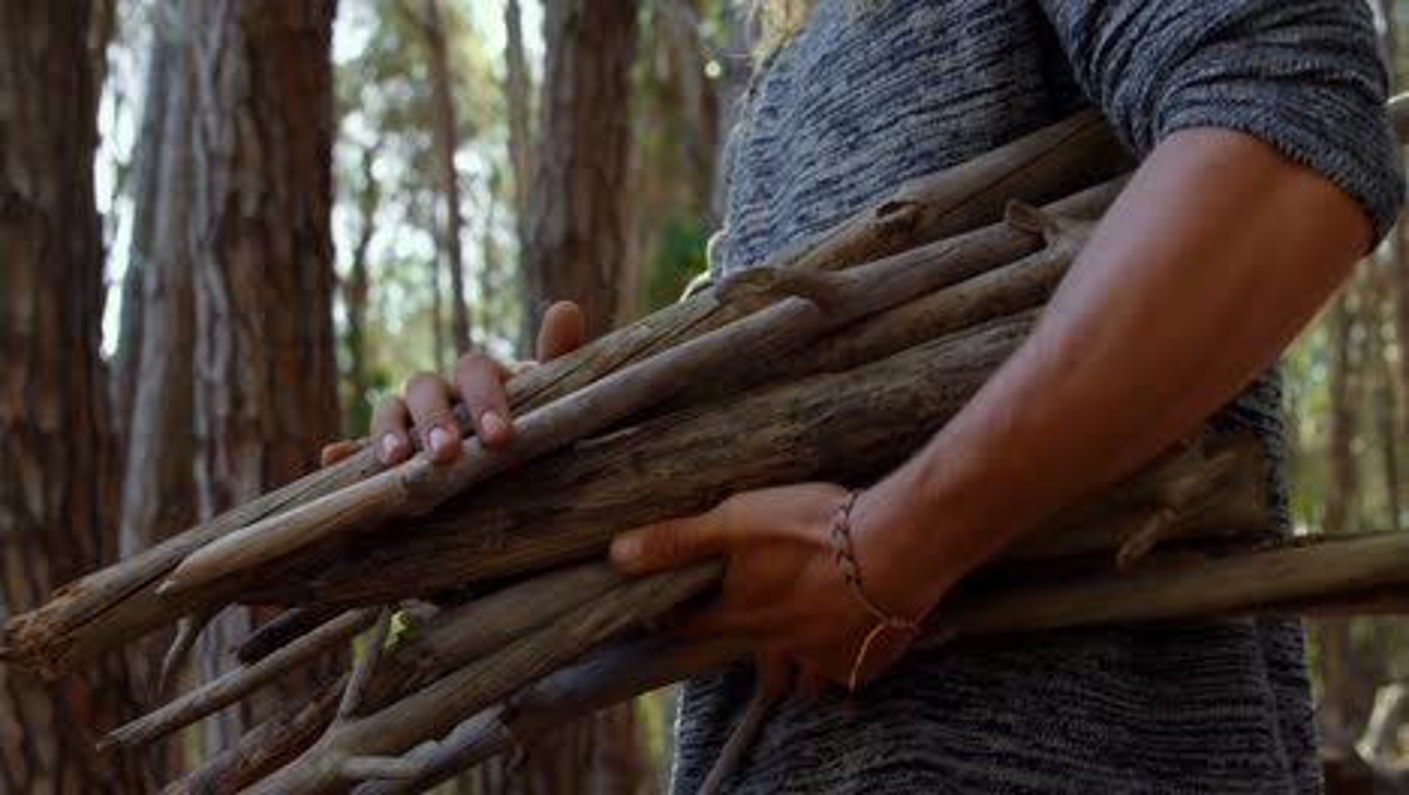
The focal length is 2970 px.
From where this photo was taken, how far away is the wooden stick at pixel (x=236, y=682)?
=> around 1.4 meters
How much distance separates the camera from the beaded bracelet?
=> around 1.3 meters
